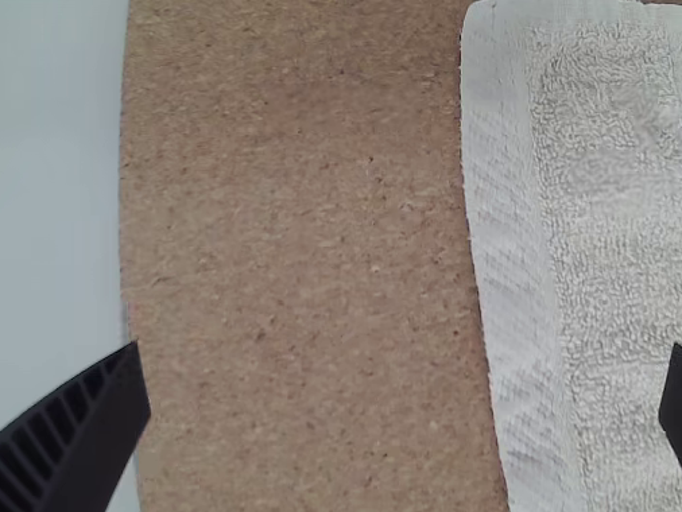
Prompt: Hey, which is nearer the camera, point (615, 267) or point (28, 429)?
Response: point (28, 429)

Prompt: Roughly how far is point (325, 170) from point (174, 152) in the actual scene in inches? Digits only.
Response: 1.6

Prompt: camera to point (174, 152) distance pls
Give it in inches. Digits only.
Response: 7.5

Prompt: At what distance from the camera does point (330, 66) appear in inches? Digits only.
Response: 7.6

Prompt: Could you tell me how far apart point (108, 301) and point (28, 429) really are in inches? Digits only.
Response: 3.7

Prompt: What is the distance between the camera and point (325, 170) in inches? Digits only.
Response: 7.3

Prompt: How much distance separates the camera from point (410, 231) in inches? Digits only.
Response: 7.1

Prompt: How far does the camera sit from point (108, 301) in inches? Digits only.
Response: 7.3

